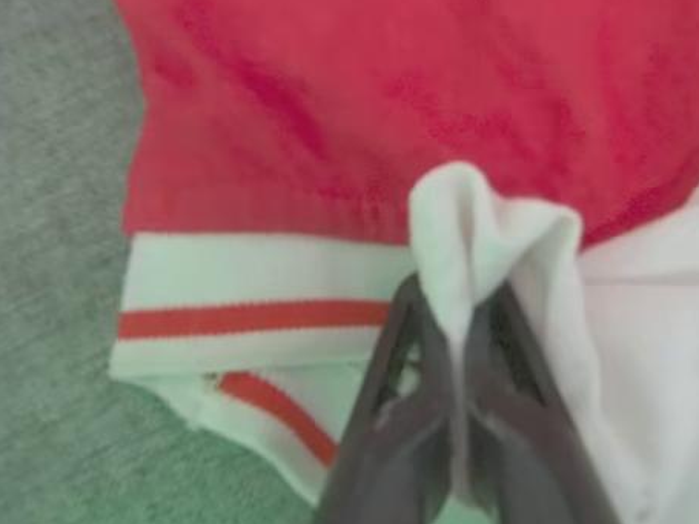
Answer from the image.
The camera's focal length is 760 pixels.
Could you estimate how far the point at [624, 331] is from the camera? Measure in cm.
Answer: 9.8 cm.
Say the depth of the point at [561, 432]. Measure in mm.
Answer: 75 mm.
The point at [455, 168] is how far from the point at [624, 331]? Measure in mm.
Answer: 32 mm.
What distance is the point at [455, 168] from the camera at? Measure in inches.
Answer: 3.8 in.
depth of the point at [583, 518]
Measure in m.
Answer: 0.065 m.
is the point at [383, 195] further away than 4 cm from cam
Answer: Yes.
